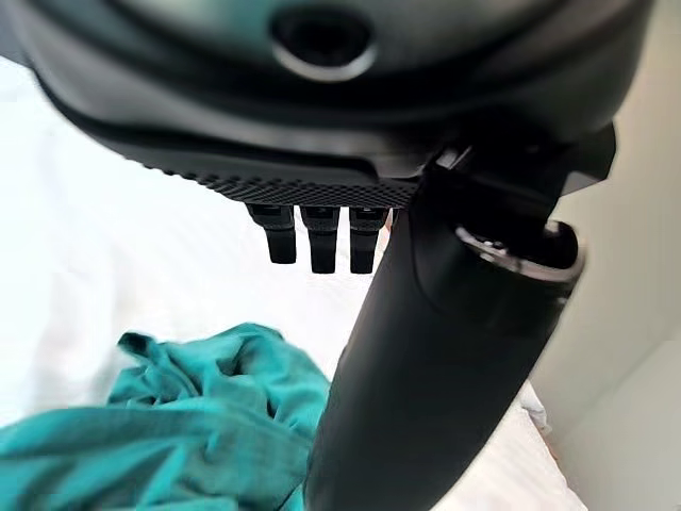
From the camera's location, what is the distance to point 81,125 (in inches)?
2.26

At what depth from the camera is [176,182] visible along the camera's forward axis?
46.8 centimetres

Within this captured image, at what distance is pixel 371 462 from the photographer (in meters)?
0.084

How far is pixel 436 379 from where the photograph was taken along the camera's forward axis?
0.075 meters

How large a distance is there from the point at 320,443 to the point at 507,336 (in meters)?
0.067

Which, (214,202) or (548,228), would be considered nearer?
(548,228)

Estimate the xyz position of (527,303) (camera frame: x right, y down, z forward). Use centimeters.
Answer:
(3.3, 0.7, 6.3)

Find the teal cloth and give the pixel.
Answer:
(170,438)

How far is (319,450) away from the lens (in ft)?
0.330

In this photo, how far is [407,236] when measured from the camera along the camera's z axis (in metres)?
0.070

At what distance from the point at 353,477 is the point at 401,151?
3.33 inches

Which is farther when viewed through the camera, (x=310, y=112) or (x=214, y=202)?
(x=214, y=202)

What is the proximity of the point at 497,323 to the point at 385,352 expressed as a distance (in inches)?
1.09

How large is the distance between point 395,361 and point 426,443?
0.073ft

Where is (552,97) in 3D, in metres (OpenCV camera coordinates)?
(0.032, -0.028, 0.053)

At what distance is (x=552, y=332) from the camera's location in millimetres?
70

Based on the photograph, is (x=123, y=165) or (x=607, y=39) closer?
(x=607, y=39)

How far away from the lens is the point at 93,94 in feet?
0.170
